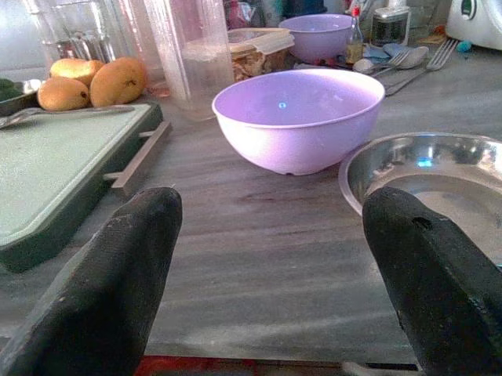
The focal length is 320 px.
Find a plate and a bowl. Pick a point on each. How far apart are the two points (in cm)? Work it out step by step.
Plate: pixel (452, 171), depth ≈ 22.8 cm
Bowl: pixel (309, 125), depth ≈ 20.2 cm
Difference across the image ≈ 11.2 cm
Depth difference = 22.8 - 20.2 = 2.6 cm
Straight-line distance = sqrt(difference across the image^2 + depth difference^2) = sqrt(11.2^2 + 2.6^2) = 11.5 cm
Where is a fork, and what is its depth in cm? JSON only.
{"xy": [443, 52], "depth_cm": 51.4}
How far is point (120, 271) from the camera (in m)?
0.06
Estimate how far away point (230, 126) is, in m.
0.23
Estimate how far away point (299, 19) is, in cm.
59.3
